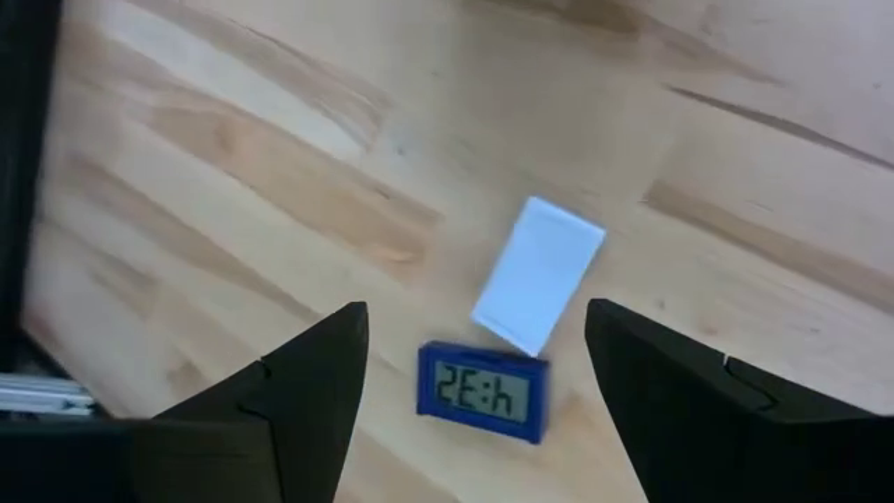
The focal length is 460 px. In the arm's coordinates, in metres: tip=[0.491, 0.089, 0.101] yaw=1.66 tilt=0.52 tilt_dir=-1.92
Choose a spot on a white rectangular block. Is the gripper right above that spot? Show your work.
White rectangular block: pixel (553, 243)
Going straight down, the gripper lands at: (572, 268)
Error right in the picture ~ -0.008 m
Error up in the picture ~ 0.010 m
Picture right, in the arm's axes = (cos(yaw), sin(yaw)) = (cos(1.66), sin(1.66)) = (-0.089, 0.996)
Picture up, in the arm's axes = (-sin(yaw), cos(yaw)) = (-0.996, -0.089)
Move = error right * picture right + error up * picture up = -0.008 * (-0.089, 0.996) + 0.010 * (-0.996, -0.089) = (-0.009, -0.009) m
Target = tip + move = (0.491, 0.089) + (-0.009, -0.009) = (0.482, 0.080) m
Length of the move = sqrt((-0.009)**2 + (-0.009)**2) = 0.013 m
Lined up (within 0.02 m)? 0.013 < 0.02, so yes
